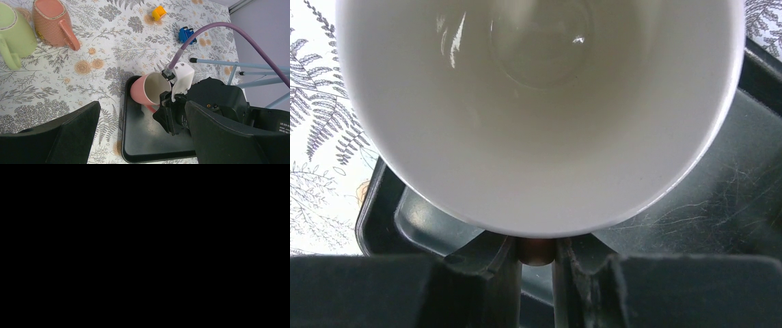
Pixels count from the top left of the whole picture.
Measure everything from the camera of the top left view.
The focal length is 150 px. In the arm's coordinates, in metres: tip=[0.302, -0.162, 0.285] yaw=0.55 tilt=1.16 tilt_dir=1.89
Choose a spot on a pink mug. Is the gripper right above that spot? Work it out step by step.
Pink mug: at (151, 90)
Where the gripper would land: (96, 111)
Error right in the image ~ 0.140 m
Error up in the image ~ 0.061 m
Image right, in the arm's axes = (cos(yaw), sin(yaw)) = (cos(0.55), sin(0.55)) = (0.853, 0.523)
Image up, in the arm's axes = (-sin(yaw), cos(yaw)) = (-0.523, 0.853)
Move = error right * image right + error up * image up = 0.140 * (0.853, 0.523) + 0.061 * (-0.523, 0.853) = (0.088, 0.125) m
New position = tip + move = (0.302, -0.162) + (0.088, 0.125) = (0.390, -0.037) m
Length of the move = sqrt(0.088**2 + 0.125**2) = 0.153 m
Lined up (within 0.02 m)? 0.153 >= 0.02, so no
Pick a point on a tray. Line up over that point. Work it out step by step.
Tray: at (136, 147)
Where the gripper would land: (96, 111)
Error right in the image ~ 0.118 m
Error up in the image ~ -0.098 m
Image right, in the arm's axes = (cos(yaw), sin(yaw)) = (cos(0.55), sin(0.55)) = (0.853, 0.523)
Image up, in the arm's axes = (-sin(yaw), cos(yaw)) = (-0.523, 0.853)
Move = error right * image right + error up * image up = 0.118 * (0.853, 0.523) + (-0.098) * (-0.523, 0.853) = (0.152, -0.022) m
New position = tip + move = (0.302, -0.162) + (0.152, -0.022) = (0.454, -0.184) m
Length of the move = sqrt(0.152**2 + (-0.022)**2) = 0.154 m
Lined up to begin with (within 0.02 m)? 0.154 >= 0.02, so no
